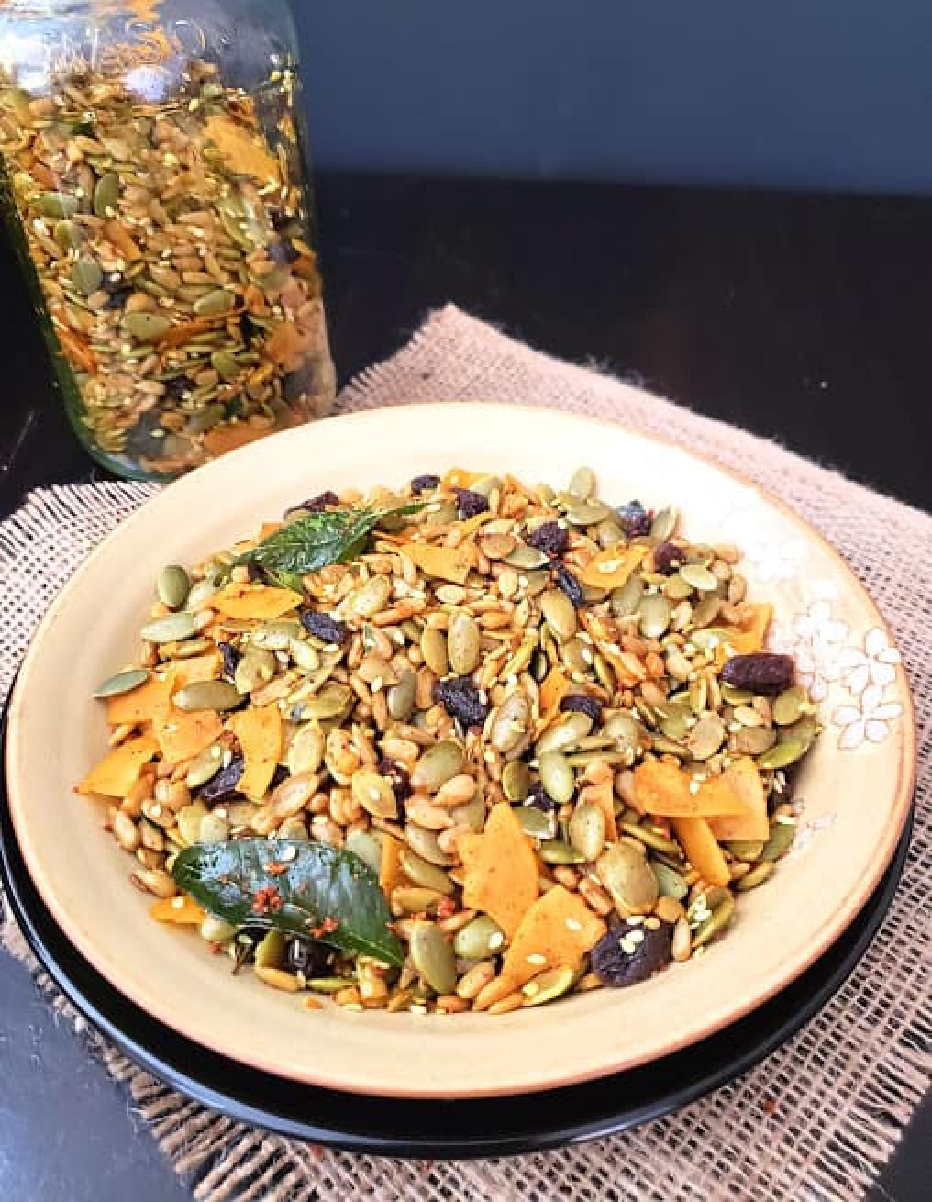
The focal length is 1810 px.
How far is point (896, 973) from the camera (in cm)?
34.7
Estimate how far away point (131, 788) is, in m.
0.338
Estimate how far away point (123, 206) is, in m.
0.401
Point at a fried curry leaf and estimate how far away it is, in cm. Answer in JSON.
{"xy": [292, 892], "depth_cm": 31.8}
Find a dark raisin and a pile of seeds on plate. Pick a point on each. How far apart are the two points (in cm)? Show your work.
Dark raisin: at (632, 953), depth: about 31.1 cm
Pile of seeds on plate: at (457, 745), depth: about 33.8 cm
Gap in the image plane: about 4.5 cm
Depth gap = 33.8 - 31.1 = 2.7 cm
Distance = sqrt(gap in the image plane^2 + depth gap^2) = sqrt(4.5^2 + 2.7^2) = 5.2 cm
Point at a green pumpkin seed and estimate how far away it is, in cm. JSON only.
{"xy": [628, 878], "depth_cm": 31.9}
